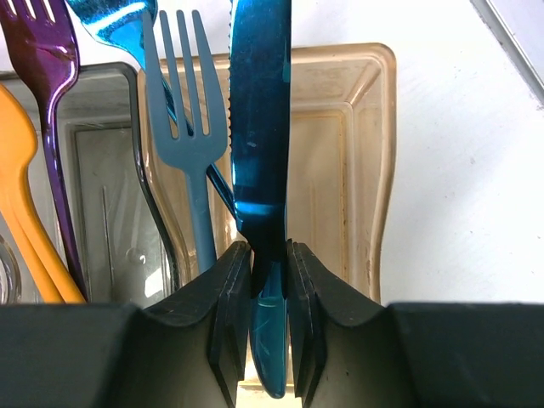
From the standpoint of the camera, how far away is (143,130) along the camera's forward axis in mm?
108

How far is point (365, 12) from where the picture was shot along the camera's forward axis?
0.160m

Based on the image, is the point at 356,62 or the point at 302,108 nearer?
the point at 356,62

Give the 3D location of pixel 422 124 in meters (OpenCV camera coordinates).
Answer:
(0.074, -0.038, 0.162)

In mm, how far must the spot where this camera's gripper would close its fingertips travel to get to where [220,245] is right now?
33

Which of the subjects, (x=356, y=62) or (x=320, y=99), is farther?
(x=320, y=99)

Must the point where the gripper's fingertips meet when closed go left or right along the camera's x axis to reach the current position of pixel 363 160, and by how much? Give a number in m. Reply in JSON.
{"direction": "right", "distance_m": 0.048}

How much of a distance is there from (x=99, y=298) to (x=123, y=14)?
0.492 feet

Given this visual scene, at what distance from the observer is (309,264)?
108mm

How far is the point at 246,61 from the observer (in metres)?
0.088

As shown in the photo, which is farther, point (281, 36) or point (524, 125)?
point (524, 125)

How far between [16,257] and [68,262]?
0.024 metres

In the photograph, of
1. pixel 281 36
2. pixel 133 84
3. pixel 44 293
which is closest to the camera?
pixel 281 36

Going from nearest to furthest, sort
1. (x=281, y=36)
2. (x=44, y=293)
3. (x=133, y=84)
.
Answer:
1. (x=281, y=36)
2. (x=133, y=84)
3. (x=44, y=293)

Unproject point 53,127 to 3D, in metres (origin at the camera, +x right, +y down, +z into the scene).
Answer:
(-0.075, -0.026, 0.115)

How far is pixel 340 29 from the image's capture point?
0.162 metres

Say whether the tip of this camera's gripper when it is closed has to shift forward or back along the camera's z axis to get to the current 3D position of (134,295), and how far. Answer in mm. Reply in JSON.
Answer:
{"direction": "forward", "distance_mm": 34}

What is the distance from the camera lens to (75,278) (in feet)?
0.482

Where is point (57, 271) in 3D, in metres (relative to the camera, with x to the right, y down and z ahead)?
(-0.090, 0.029, 0.140)

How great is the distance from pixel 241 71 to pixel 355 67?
45 mm

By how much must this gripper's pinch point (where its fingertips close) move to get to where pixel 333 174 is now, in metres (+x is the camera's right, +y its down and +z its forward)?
(0.034, -0.033, 0.016)

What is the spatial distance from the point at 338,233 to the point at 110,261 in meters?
0.125

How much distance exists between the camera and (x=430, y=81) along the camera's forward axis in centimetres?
16.0

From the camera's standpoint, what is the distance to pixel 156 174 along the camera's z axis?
0.113 m

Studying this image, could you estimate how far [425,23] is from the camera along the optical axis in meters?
0.158

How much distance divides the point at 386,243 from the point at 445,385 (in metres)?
0.147

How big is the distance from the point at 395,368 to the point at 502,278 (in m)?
0.170
